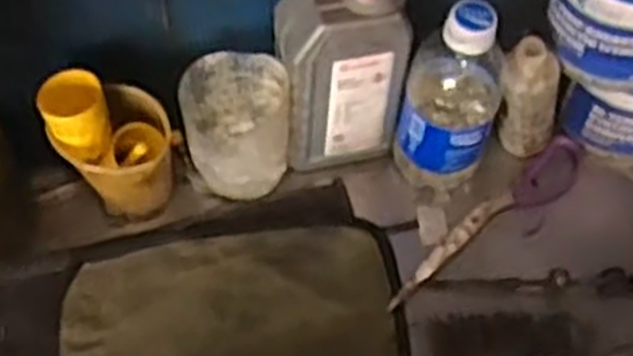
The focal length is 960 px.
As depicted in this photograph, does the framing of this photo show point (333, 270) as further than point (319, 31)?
Yes

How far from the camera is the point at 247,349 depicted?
0.62 metres

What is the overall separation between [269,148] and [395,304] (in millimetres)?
135

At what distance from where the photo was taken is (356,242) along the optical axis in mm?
671

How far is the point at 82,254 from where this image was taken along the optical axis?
0.65 m

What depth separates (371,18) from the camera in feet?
1.94

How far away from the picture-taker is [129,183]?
2.039 ft

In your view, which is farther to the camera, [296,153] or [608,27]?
[296,153]

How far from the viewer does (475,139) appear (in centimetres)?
64.6

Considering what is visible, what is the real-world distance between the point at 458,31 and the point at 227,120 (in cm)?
19.1

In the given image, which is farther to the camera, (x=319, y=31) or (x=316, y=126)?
(x=316, y=126)

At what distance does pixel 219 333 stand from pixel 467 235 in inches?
7.37

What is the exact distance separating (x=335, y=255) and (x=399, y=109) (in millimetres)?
111

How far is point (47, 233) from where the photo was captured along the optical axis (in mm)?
680

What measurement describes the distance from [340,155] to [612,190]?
0.21 m

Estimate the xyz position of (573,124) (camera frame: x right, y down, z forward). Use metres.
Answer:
(0.192, -0.040, 0.720)

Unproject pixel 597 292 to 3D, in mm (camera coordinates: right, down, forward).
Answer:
(194, 79, 667)

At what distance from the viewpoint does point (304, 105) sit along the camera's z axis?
64.4 cm

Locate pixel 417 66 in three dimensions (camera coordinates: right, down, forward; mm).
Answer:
(66, -73, 626)

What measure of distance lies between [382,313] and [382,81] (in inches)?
6.10

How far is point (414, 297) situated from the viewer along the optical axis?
65.9 centimetres
